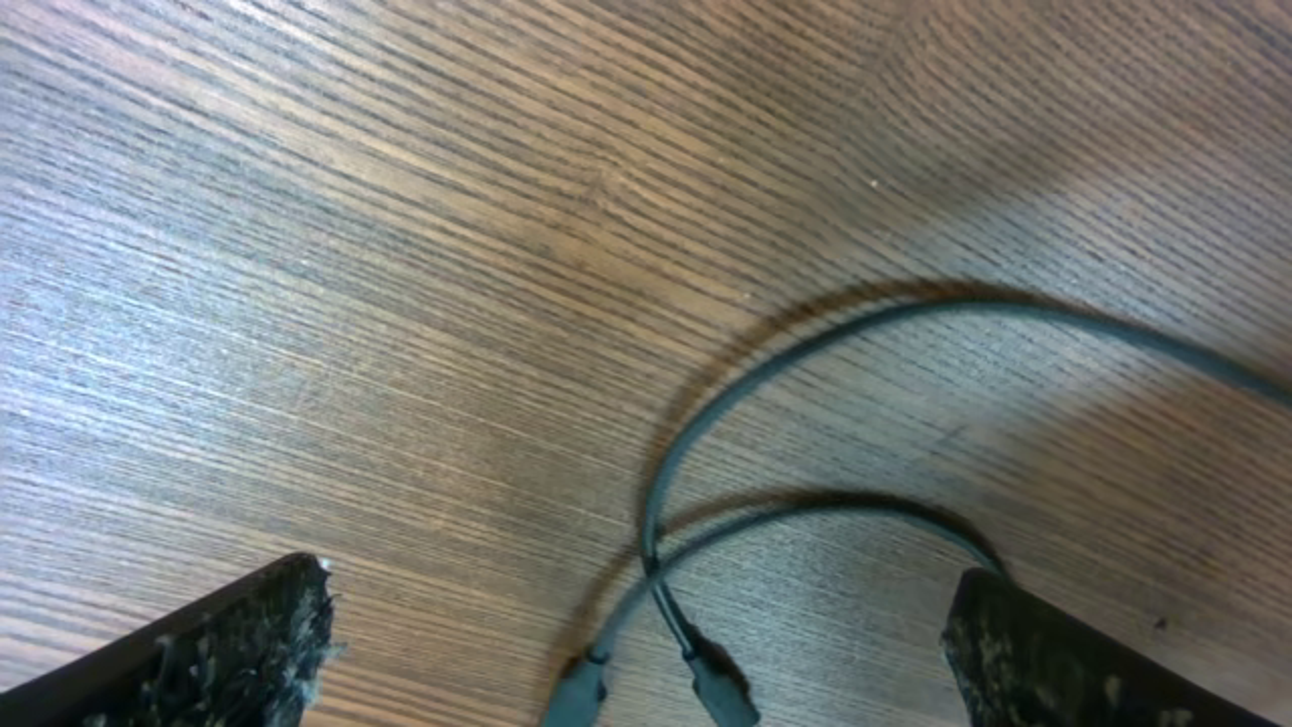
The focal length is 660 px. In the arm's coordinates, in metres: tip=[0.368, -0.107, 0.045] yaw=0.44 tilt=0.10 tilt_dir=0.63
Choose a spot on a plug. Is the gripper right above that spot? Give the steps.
Plug: at (580, 693)
Spot straight below the gripper: (619, 406)
Error right in the image ≈ -0.013 m
Error up in the image ≈ -0.093 m
Image right, in the arm's axes = (cos(yaw), sin(yaw)) = (cos(0.44), sin(0.44)) = (0.905, 0.426)
Image up, in the arm's axes = (-sin(yaw), cos(yaw)) = (-0.426, 0.905)
Move = error right · image right + error up · image up = -0.013 · (0.905, 0.426) + (-0.093) · (-0.426, 0.905) = (0.028, -0.090) m
Target = tip + move = (0.368, -0.107) + (0.028, -0.090) = (0.396, -0.197) m
Length of the move = √(0.028² + (-0.090)²) = 0.094 m
Lined up (within 0.02 m)? 0.094 ≥ 0.02, so no
